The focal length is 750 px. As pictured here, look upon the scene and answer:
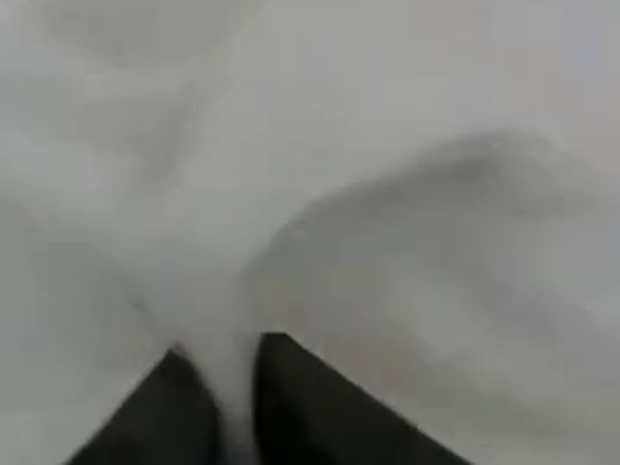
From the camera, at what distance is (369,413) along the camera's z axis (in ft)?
0.267

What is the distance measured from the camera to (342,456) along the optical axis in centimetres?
7.2

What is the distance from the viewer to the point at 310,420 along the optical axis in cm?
8.0

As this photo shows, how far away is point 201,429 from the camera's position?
0.247ft

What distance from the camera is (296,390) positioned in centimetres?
8.7
